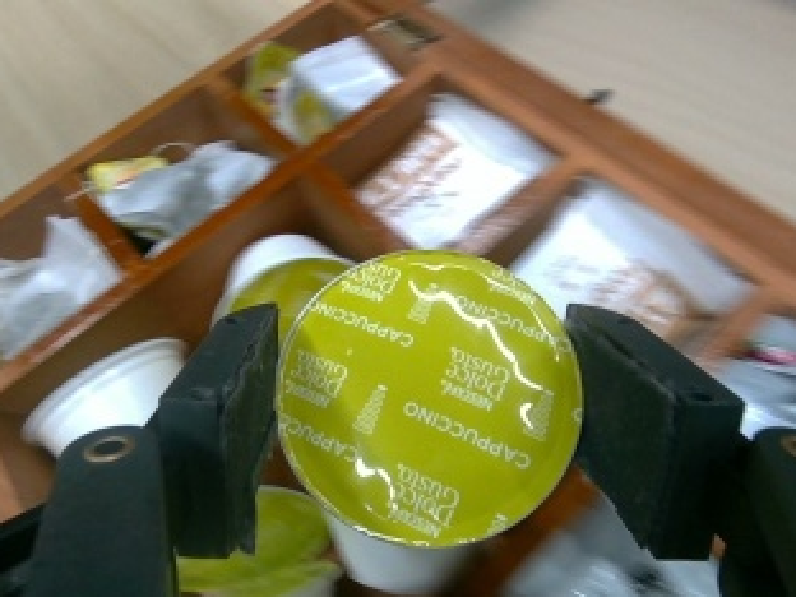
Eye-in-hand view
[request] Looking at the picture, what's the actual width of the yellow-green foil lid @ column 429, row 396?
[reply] 4.7 centimeters.
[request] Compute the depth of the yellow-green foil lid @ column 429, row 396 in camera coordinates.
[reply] 8.5 centimeters.
